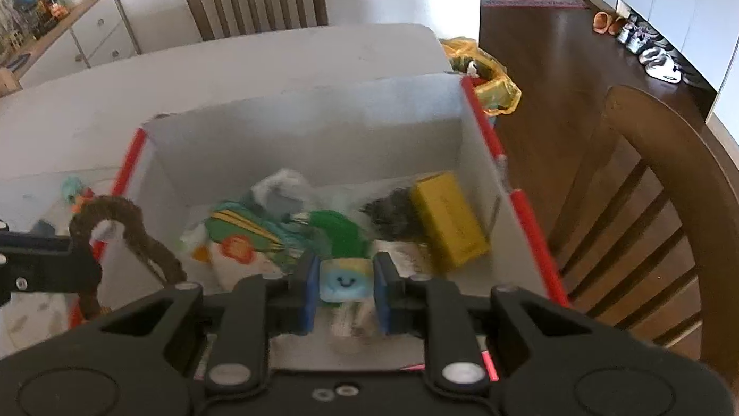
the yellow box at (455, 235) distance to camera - 28.1 centimetres.
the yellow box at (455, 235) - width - 3.8 centimetres.
